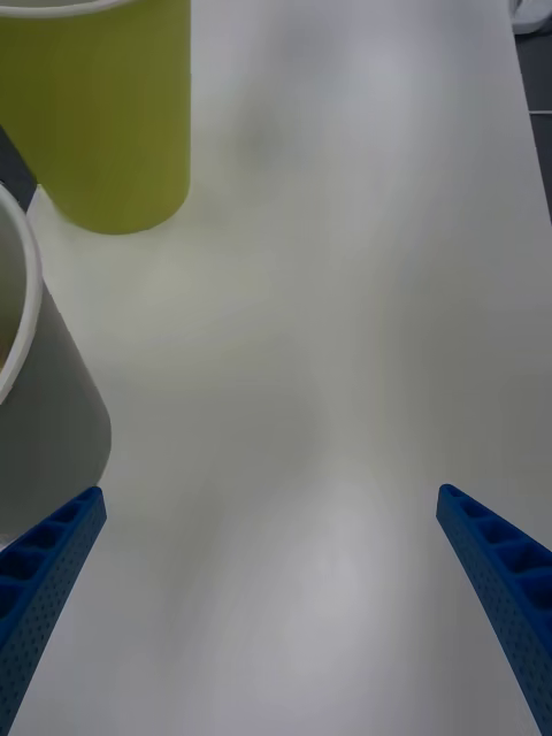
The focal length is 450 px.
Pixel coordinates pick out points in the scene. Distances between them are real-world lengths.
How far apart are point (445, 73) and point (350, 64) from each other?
139 mm

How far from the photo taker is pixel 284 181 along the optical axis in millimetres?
535

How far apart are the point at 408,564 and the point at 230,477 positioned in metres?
0.164

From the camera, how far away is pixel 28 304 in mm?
190

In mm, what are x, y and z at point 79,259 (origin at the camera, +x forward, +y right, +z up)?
(471, -204, 116)

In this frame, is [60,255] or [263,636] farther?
[60,255]

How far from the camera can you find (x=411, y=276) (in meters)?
0.490

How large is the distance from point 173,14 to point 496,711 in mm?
564

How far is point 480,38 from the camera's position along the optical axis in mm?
682

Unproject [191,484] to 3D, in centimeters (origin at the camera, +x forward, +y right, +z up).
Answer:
(38.6, -7.1, -9.8)

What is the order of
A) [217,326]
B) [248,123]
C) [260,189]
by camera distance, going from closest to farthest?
[217,326] < [260,189] < [248,123]

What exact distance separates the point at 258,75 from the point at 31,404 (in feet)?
1.919

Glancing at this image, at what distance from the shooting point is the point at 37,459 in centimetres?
25.0

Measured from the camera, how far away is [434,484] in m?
0.400

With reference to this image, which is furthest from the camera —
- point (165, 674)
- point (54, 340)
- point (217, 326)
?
point (217, 326)

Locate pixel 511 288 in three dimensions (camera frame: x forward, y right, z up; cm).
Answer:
(49.4, 26.0, 9.1)

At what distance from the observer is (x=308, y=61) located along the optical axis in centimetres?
62.9

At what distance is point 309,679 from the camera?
0.334 metres

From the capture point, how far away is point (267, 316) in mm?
458

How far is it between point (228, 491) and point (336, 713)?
0.589 feet

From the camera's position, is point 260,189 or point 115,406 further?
point 260,189

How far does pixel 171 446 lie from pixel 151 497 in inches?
1.80

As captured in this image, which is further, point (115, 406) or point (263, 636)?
point (115, 406)
